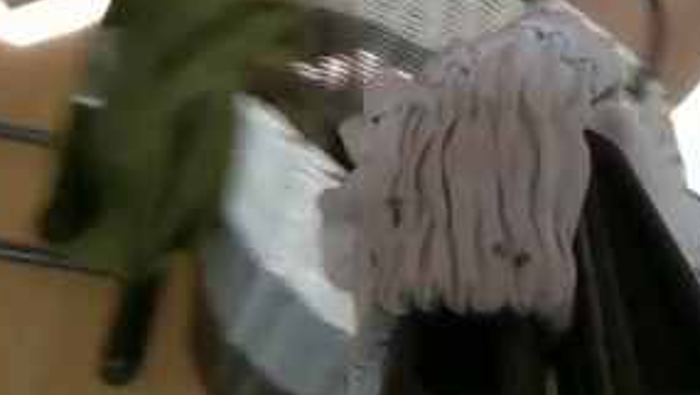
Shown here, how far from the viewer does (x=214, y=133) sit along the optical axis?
0.55 metres

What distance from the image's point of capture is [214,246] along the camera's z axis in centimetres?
66.1

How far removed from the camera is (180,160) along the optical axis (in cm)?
56.9

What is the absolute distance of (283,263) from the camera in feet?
1.95

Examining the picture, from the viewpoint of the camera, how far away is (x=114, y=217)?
58.8 centimetres

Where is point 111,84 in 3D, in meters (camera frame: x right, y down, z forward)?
(-0.148, -0.072, 0.535)

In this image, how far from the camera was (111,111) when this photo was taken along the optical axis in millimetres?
544

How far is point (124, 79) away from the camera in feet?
1.74

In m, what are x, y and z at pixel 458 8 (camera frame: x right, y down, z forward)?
(0.103, -0.179, 0.747)

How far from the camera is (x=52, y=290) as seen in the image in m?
0.87

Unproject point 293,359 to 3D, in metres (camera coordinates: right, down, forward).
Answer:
(-0.043, 0.132, 0.669)

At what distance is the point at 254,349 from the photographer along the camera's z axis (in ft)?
2.30
